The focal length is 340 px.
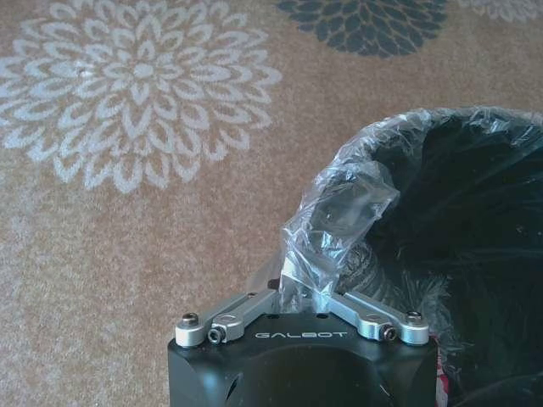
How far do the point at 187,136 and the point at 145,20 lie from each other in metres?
0.262

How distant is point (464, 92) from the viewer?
61.5 centimetres

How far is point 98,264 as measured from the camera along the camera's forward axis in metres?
0.425

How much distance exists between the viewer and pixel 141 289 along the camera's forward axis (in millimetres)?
419

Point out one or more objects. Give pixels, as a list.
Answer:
- clear liner [338, 212]

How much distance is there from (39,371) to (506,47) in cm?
94.8

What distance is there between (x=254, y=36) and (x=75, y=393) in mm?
604

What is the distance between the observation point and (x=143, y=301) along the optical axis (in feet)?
1.358

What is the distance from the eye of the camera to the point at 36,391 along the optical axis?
0.365 meters

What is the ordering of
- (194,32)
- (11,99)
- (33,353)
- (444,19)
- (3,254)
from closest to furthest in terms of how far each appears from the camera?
(33,353) < (3,254) < (11,99) < (194,32) < (444,19)

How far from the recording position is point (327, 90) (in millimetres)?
580

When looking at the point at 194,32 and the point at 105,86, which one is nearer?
the point at 105,86

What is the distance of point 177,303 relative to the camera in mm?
418

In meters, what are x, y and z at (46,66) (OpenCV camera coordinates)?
(-0.366, -0.229, 0.533)

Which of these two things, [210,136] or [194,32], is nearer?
[210,136]

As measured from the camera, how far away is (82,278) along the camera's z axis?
416 millimetres

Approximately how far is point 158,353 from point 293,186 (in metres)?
0.284

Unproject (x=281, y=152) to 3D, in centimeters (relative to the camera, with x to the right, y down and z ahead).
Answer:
(1.2, -8.8, 52.1)
